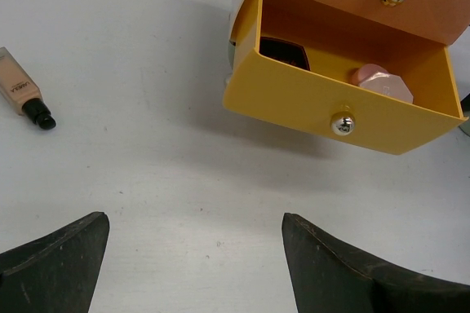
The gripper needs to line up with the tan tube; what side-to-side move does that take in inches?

Left: 8.1 inches

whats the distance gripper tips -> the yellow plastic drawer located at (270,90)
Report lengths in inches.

7.1 inches

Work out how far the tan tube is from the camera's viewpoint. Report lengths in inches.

13.4 inches

